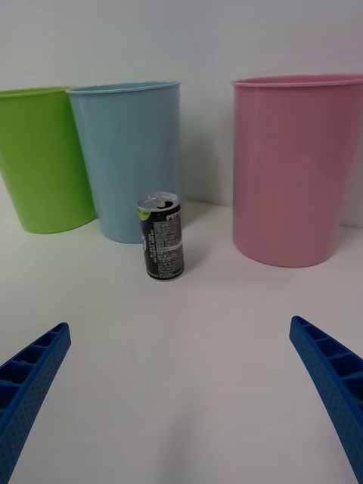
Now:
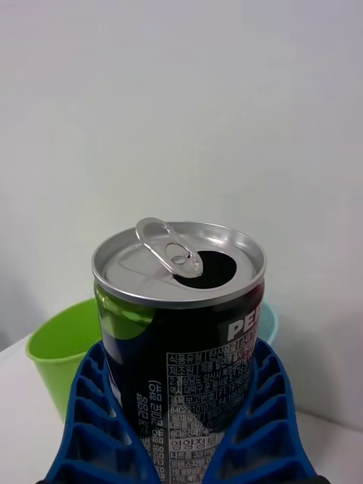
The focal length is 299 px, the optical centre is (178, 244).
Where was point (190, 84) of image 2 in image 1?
out of view
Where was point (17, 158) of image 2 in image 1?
out of view
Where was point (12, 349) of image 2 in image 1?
out of view
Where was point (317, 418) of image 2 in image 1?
[203, 203]
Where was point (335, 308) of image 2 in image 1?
[224, 100]
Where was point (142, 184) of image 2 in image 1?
out of view
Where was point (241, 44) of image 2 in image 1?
out of view
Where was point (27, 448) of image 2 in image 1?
out of view
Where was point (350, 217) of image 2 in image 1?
[242, 14]
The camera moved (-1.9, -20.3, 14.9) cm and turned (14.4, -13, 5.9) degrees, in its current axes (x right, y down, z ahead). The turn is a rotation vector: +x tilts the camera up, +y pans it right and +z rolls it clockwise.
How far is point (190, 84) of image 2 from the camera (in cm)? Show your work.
Match in image 1: out of view, so can't triangulate
Estimated depth ~ 36.7 cm
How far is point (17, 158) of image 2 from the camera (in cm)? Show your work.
Match in image 1: out of view, so can't triangulate
Estimated depth ~ 67.1 cm
